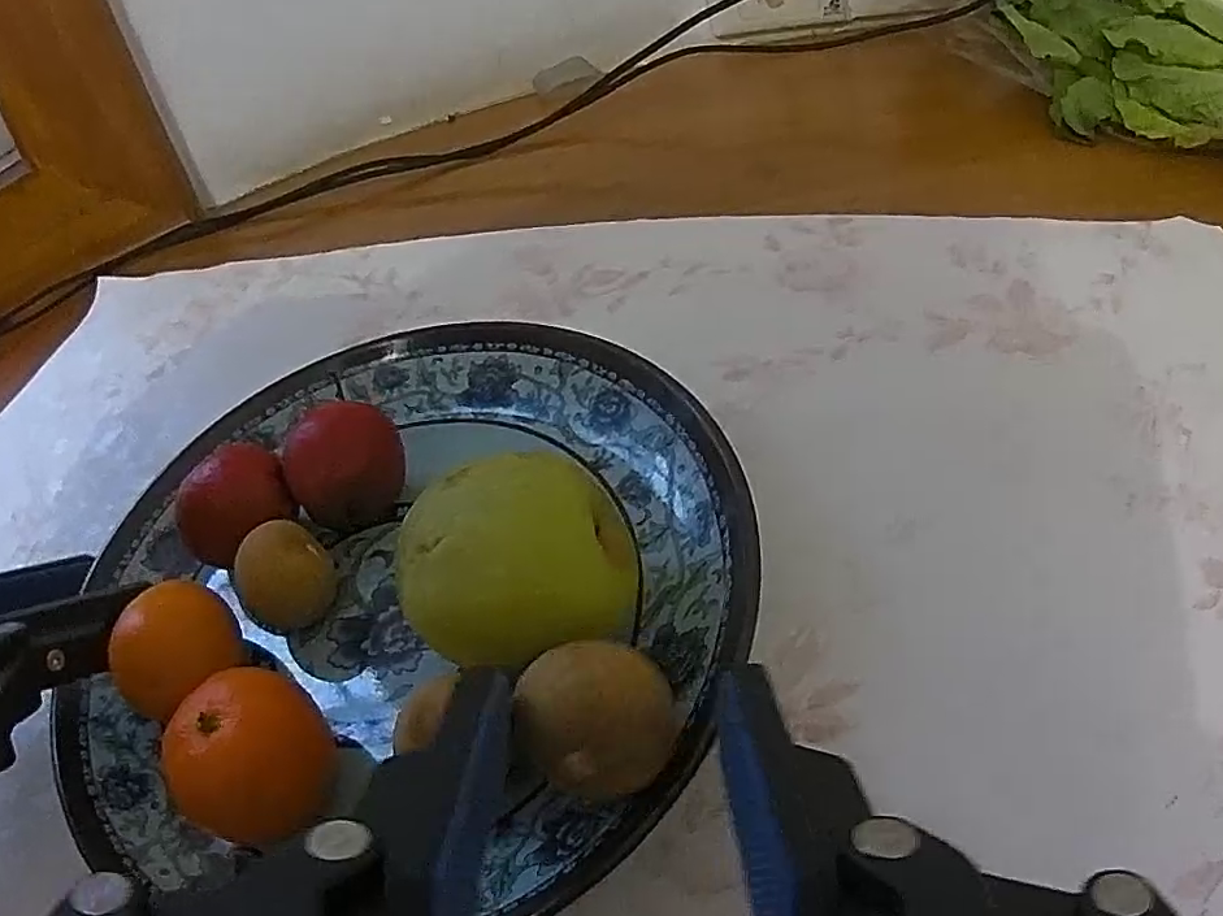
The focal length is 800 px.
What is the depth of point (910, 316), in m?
0.22
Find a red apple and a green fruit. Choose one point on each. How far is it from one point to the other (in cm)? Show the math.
Red apple: at (229, 493), depth ≈ 18.0 cm
Green fruit: at (519, 556), depth ≈ 13.4 cm
Difference across the image ≈ 7.9 cm
Depth difference = 18.0 - 13.4 = 4.6 cm
Distance = √(difference across the image² + depth difference²) = √(7.9² + 4.6²) = 9.1 cm
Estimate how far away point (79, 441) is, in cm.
27.5
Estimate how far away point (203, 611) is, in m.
0.16
